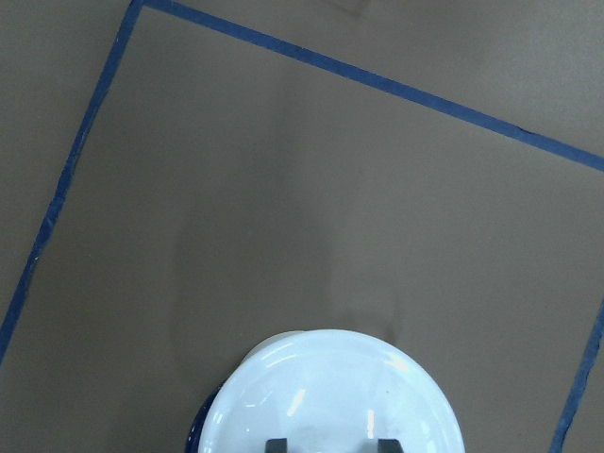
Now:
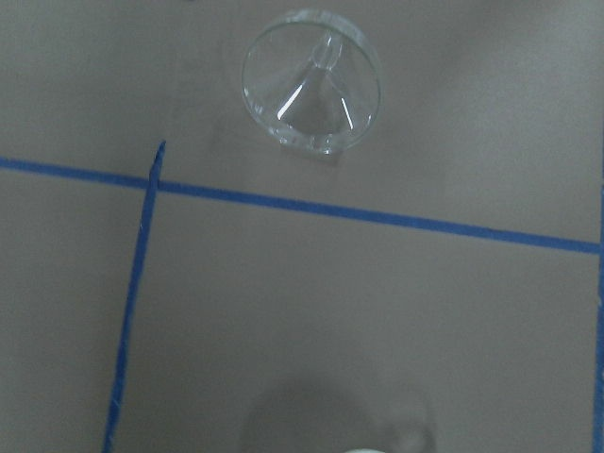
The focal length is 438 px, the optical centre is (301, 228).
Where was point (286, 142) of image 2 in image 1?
out of view
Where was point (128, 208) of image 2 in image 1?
[108, 15]
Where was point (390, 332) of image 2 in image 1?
[375, 220]
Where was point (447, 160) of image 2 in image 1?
[490, 39]
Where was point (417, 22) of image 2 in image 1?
out of view
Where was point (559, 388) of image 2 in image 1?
[553, 325]
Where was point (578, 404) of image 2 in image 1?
[570, 347]
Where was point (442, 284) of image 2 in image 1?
[448, 179]
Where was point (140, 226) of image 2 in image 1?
[116, 38]
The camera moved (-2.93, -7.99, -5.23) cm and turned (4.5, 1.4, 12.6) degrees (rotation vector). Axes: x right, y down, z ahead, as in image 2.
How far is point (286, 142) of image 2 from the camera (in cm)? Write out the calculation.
Same point in image 1: out of view, so can't triangulate
Depth ≈ 39.1 cm
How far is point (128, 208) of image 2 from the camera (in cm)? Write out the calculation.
Same point in image 1: (108, 15)
Lens distortion: small
Without the rotation = (108, 15) rotated by (-4.5, -1.4, -12.6) degrees = (64, 100)
Shift in y = 100 − 208 = -108 px
Pixels from centre = 100 − 228 = -128 px
Depth = (focal length × move down − pixels from centre × move ahead) ÷ shift = (438 × (-7.99) − (-128) × (-5.23)) ÷ (-108) = (-3499.62 − 669.44) ÷ (-108) = -4169.06 ÷ (-108) = 38.6 cm
